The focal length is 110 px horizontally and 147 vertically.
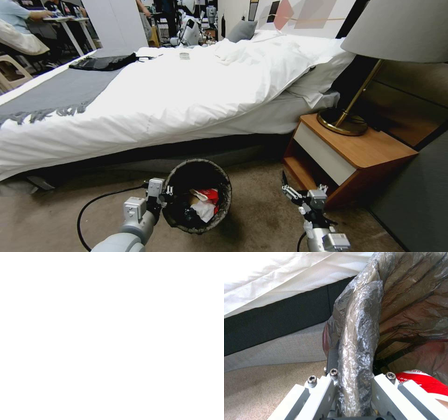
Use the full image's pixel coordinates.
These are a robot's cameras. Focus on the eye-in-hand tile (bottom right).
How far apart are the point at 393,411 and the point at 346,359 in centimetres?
4.2

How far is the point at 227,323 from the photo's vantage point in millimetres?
401

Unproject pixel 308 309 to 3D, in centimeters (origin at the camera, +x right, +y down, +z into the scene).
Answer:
(-10.3, -8.4, 44.0)

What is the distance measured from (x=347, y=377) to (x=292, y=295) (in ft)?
1.16

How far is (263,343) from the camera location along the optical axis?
19.29 inches

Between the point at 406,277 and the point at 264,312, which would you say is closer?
the point at 406,277

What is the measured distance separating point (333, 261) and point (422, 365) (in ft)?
0.97

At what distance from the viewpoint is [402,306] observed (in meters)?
0.19

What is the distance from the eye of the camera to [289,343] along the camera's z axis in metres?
0.51

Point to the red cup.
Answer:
(422, 383)

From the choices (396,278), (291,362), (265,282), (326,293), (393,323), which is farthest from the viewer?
(291,362)

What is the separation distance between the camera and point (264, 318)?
1.375 feet

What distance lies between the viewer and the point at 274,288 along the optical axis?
32.5cm

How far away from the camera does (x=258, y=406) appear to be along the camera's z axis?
0.48 m

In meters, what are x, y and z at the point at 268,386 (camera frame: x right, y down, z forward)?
(-0.313, 0.172, 0.527)

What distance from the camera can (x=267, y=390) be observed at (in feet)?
1.70

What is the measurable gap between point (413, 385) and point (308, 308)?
0.41 metres

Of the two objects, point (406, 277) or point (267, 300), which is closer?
point (406, 277)
